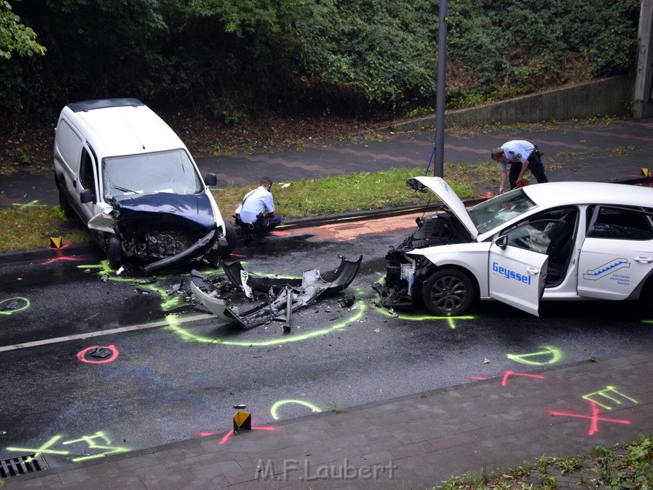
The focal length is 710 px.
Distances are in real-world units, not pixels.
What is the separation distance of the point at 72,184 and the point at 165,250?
2864mm

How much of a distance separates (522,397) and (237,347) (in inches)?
131

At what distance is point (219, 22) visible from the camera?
20.8 metres

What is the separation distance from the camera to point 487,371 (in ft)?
26.1

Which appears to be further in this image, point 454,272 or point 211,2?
point 211,2

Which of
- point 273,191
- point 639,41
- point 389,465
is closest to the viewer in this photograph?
point 389,465

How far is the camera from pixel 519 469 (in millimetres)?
5773

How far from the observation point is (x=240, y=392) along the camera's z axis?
24.6ft

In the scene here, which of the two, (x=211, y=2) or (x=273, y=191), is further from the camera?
(x=211, y=2)

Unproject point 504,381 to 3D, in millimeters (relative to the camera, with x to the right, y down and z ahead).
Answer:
(1910, 1466, 7652)

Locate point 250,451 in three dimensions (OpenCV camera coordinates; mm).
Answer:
(-669, 1809, 6257)

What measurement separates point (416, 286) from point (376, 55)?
1573 centimetres

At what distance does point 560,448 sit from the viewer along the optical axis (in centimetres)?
620

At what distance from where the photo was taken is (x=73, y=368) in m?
8.02

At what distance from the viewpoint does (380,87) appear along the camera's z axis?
890 inches

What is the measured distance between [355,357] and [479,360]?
1.43m

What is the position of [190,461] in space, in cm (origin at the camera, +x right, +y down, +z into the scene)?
(-116, 185, 610)

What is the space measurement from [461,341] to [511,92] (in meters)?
16.7

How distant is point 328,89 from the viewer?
22.3m

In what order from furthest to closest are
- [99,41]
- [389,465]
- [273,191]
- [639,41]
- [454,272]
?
[639,41] → [99,41] → [273,191] → [454,272] → [389,465]

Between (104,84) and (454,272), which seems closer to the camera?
(454,272)

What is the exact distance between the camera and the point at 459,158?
721 inches

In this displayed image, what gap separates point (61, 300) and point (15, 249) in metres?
2.50
